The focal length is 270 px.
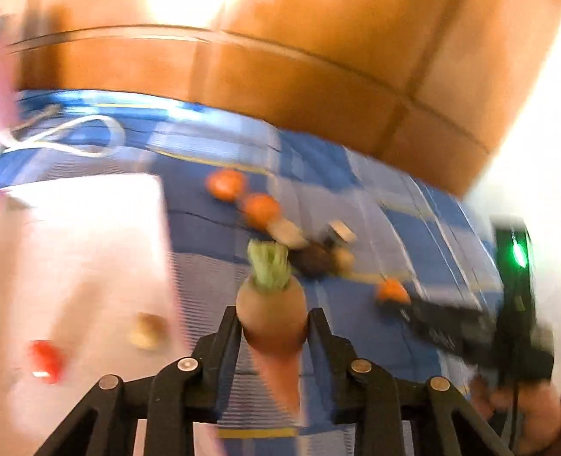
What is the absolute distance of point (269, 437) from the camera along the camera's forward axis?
0.145 m

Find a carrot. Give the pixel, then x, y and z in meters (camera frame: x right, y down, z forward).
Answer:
[272,311], at (-0.003, 0.032, 0.100)

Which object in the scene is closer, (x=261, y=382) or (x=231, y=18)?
(x=261, y=382)

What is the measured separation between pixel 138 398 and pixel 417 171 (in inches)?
27.48

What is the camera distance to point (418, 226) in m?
0.427

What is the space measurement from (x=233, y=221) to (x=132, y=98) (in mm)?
320

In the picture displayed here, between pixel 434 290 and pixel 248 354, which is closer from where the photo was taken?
pixel 248 354

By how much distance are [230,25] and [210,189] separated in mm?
291

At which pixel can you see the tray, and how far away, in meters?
(72, 254), 0.184 meters

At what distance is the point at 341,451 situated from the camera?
0.483 feet

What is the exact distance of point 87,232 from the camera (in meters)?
0.204

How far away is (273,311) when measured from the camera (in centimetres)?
10.0

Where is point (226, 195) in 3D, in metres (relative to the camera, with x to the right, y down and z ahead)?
(-0.060, -0.036, 0.287)

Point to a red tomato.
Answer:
[44,360]

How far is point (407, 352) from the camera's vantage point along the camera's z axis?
0.771 ft

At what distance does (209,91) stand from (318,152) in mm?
223

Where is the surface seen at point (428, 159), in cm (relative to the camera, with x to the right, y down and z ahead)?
(37.0, -17.6, 57.6)

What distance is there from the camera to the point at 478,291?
14.43 inches

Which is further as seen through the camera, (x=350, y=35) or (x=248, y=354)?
(x=350, y=35)

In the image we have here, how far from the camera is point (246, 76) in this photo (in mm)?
407
